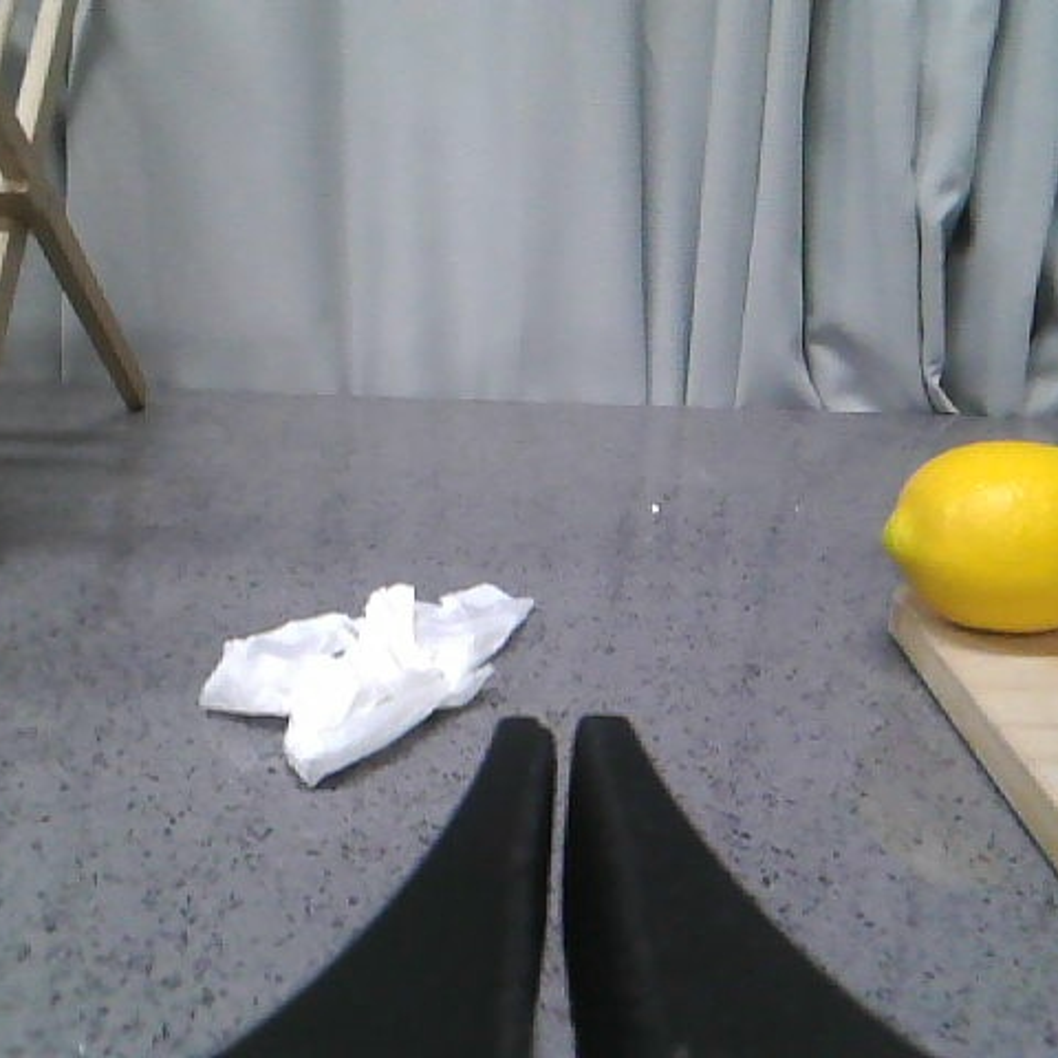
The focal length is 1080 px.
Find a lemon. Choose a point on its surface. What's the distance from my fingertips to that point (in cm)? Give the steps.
Where the fingertips would meet: pixel (561, 793), depth ≈ 11.6 cm
Lemon: pixel (1012, 534), depth ≈ 33.9 cm
Forward = object depth - fingertip depth = 33.9 - 11.6 = 22.3 cm
Right of the fingertips ≈ 13.9 cm
Down from the fingertips ≈ -1.7 cm
Distance = sqrt(forward^2 + right^2 + down^2) = sqrt(22.3^2 + 13.9^2 + (-1.7)^2) = 26.3 cm
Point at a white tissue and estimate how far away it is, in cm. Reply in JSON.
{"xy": [355, 682], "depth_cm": 31.7}
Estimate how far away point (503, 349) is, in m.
0.71
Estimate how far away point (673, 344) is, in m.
0.72
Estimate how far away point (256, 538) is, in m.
0.47
